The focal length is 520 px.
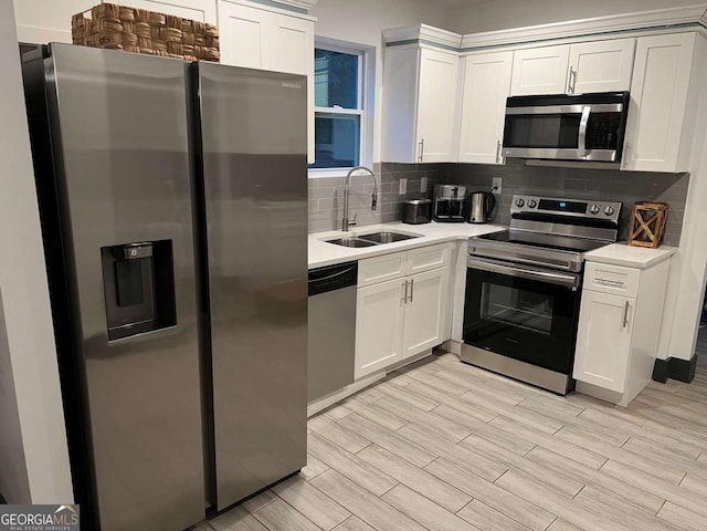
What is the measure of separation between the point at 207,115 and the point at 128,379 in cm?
95

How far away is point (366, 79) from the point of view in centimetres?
385

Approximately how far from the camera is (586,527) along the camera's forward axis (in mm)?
2188

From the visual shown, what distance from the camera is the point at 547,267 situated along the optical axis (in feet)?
10.6

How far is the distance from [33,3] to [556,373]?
10.8 ft

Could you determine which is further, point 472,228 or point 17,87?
point 472,228

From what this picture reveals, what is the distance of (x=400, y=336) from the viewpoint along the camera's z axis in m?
3.43

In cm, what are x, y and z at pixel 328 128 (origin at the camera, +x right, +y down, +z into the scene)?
(-18, -97, 371)

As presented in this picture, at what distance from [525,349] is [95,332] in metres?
2.66

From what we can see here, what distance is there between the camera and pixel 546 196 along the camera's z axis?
3.95m

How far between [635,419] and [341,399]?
173 cm

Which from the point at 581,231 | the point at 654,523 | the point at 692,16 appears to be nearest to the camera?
the point at 654,523

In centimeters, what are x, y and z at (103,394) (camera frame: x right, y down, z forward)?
(-82, 42, 171)

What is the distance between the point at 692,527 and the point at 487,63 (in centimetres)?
307

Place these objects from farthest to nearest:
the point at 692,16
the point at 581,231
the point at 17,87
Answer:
the point at 581,231 > the point at 692,16 > the point at 17,87

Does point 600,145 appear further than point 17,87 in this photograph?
Yes

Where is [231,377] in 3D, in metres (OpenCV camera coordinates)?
(-0.49, 0.45, 2.08)

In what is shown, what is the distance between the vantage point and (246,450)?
221 centimetres

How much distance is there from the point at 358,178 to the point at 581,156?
1.51 meters

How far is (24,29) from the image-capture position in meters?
1.92

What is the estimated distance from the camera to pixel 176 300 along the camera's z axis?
1.85 meters

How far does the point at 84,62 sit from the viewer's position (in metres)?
1.52
